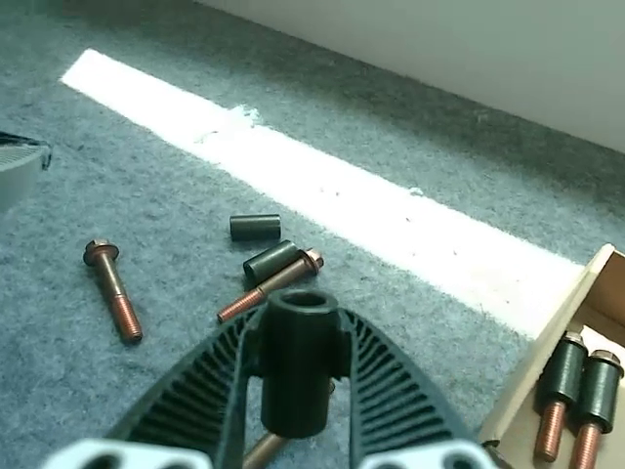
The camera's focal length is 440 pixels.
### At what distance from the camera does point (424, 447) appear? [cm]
Around 7.7 cm

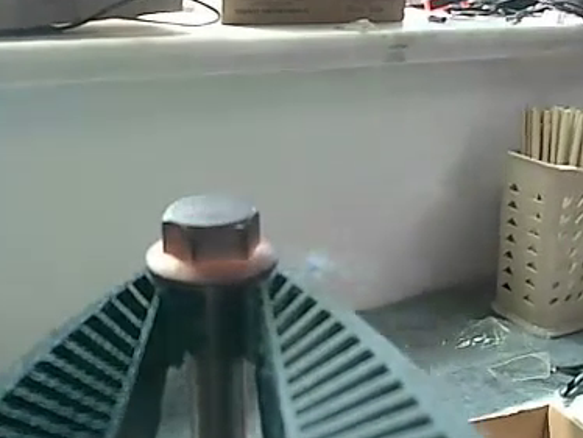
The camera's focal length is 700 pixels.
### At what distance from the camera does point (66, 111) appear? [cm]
Around 48.3 cm

